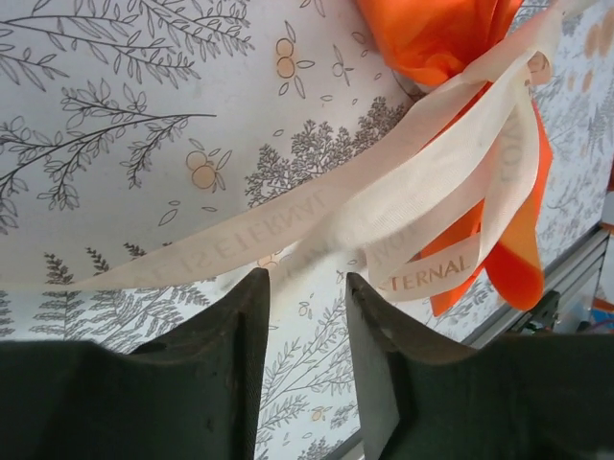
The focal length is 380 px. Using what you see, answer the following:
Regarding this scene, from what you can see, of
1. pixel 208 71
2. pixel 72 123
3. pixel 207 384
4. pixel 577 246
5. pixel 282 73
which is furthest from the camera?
pixel 577 246

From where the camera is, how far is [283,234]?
186 millimetres

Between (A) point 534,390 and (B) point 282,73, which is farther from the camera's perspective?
(B) point 282,73

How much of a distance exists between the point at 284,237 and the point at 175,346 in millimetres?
114

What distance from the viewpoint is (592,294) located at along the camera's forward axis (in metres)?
0.64

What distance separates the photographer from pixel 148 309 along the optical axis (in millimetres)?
156

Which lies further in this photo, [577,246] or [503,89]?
[577,246]

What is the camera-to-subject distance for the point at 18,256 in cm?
12.4

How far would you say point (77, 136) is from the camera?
125mm

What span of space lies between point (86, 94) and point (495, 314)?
40.6 centimetres

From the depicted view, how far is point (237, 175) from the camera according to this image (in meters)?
0.17

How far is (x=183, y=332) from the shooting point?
86 millimetres

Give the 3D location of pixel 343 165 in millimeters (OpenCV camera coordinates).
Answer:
(22, -35, 203)

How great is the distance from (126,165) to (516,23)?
293 millimetres

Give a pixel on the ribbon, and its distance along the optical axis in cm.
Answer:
(403, 192), 16.1 cm

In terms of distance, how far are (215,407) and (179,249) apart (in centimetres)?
10.0

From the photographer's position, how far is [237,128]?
160 mm

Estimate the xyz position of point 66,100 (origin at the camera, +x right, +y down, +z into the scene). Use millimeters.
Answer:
(-77, -43, 121)
